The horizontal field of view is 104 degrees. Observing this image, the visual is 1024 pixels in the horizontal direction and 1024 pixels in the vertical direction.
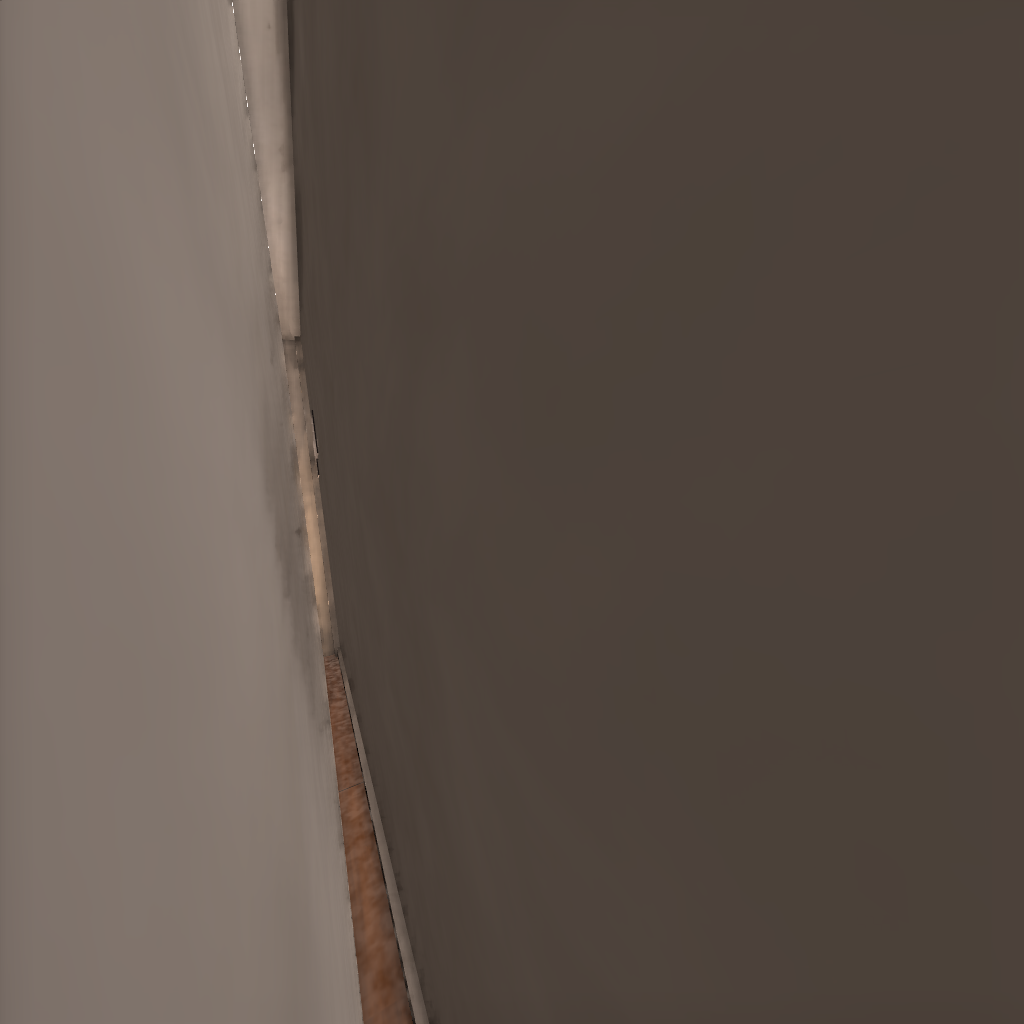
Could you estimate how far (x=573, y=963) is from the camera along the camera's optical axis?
0.267 meters

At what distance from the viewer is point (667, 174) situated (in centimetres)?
13.7

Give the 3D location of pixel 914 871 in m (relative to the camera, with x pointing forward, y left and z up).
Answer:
(0.099, -0.100, -0.089)

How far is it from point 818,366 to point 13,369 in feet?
0.493

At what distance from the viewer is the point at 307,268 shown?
1.786 meters

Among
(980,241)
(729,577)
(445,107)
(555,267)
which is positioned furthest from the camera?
(445,107)

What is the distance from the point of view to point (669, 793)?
17.0 cm

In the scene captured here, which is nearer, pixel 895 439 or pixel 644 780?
pixel 895 439

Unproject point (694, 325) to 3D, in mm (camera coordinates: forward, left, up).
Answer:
(135, -62, 63)

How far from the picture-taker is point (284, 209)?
2.083 m

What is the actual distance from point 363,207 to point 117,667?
2.366 ft

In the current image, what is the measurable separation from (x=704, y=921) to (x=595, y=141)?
0.322 meters

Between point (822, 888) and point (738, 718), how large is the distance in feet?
0.155

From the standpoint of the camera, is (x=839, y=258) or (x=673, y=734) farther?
(x=673, y=734)

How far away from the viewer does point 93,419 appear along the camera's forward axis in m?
0.061

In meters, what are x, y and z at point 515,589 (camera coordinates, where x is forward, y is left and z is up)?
(0.280, -0.002, -0.054)

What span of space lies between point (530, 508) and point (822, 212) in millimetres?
178

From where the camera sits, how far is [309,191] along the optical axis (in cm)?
128.9

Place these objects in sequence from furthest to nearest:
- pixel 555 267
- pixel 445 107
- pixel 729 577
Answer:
pixel 445 107
pixel 555 267
pixel 729 577

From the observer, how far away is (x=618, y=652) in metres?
0.189

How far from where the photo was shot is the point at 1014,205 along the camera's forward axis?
0.074 meters

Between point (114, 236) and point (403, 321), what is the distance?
0.420 metres

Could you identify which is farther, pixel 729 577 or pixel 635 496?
pixel 635 496
